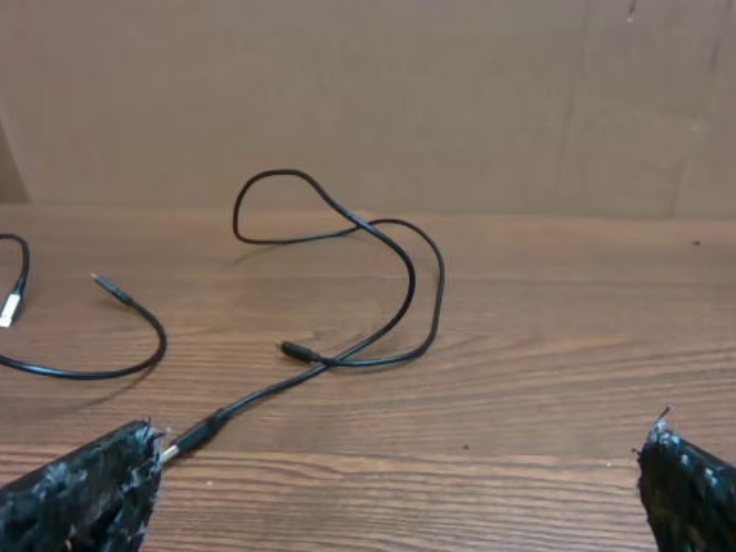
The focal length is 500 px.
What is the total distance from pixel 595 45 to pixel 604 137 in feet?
0.333

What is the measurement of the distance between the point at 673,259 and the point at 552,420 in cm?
28.9

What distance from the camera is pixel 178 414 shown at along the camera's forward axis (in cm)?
33.8

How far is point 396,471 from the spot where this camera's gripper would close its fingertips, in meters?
0.210

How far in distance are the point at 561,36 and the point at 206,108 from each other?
0.405m

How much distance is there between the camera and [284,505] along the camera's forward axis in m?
0.275

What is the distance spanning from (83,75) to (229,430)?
0.484m

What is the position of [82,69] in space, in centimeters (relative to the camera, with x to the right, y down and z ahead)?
(-32.3, -23.4, 59.0)

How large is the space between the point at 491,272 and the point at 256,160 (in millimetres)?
318

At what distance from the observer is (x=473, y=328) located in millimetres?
404

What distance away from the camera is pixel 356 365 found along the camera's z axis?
36.9 cm

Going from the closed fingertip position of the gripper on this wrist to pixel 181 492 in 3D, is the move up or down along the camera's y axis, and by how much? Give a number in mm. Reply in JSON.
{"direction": "down", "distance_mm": 87}

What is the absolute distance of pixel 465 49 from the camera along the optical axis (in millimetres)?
529

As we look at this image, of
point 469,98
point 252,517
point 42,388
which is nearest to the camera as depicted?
point 252,517

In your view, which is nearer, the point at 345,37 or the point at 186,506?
the point at 186,506

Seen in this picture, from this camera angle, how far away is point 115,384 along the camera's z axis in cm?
36.7

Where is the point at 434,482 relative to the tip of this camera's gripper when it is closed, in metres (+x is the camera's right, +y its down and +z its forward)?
(0.032, 0.084, 0.186)

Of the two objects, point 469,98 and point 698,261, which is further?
point 469,98

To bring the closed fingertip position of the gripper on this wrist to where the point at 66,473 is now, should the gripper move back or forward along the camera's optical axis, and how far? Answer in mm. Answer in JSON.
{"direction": "back", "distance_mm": 20}

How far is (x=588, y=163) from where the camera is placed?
57.1cm

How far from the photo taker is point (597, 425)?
31.0 centimetres

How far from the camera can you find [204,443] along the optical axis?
31.5 centimetres

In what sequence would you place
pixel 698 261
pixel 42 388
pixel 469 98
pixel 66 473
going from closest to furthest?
1. pixel 66 473
2. pixel 42 388
3. pixel 698 261
4. pixel 469 98

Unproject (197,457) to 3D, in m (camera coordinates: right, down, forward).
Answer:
(-0.102, 0.109, 0.306)

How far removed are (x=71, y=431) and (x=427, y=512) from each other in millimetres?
231

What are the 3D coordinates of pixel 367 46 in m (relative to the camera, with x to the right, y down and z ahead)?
(0.000, -0.248, 0.539)

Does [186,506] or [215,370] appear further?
[215,370]
